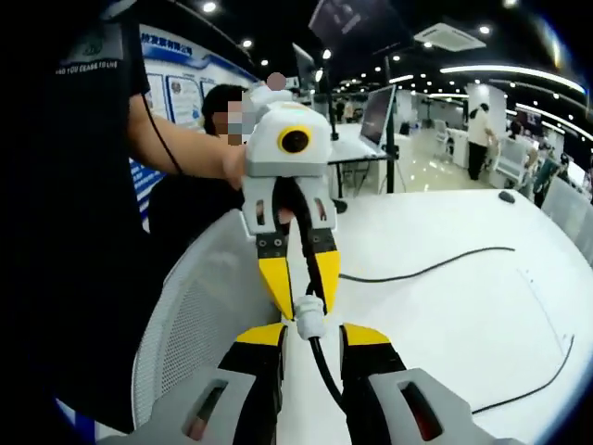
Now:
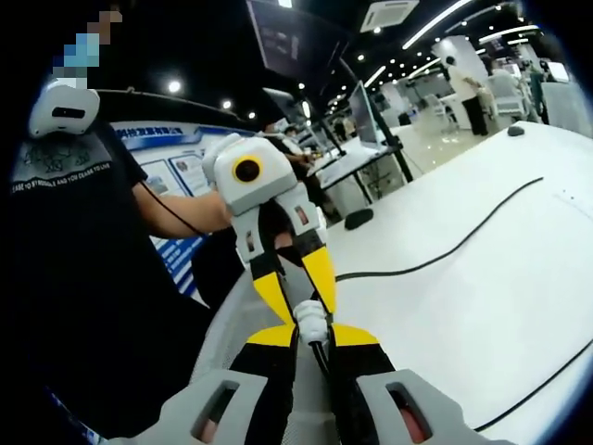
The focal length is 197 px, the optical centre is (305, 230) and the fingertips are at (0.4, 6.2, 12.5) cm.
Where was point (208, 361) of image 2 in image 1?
[161, 321]
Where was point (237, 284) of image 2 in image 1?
[202, 237]
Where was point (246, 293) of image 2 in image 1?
[209, 249]
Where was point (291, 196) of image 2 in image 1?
[314, 184]
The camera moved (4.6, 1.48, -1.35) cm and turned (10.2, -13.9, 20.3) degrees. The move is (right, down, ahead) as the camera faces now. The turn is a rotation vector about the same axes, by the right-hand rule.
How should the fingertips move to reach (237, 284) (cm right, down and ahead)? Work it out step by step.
Same point in image 1: (202, 237)
Lens distortion: too large to triangulate
Estimated depth ~ 32.5 cm
Right of the camera ~ -12.0 cm
Down from the camera ~ 9.4 cm
From the fingertips = (right, down, depth) - fingertips = (-12.0, 9.4, 32.5) - (0.4, 6.2, 12.5) = (-12.4, 3.2, 20.0) cm
Between the fingers? no
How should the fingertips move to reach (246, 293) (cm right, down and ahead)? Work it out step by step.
Same point in image 1: (209, 249)
Lens distortion: too large to triangulate
Estimated depth ~ 31.5 cm
Right of the camera ~ -10.0 cm
Down from the camera ~ 10.7 cm
From the fingertips = (right, down, depth) - fingertips = (-10.0, 10.7, 31.5) - (0.4, 6.2, 12.5) = (-10.4, 4.5, 19.0) cm
Between the fingers? no
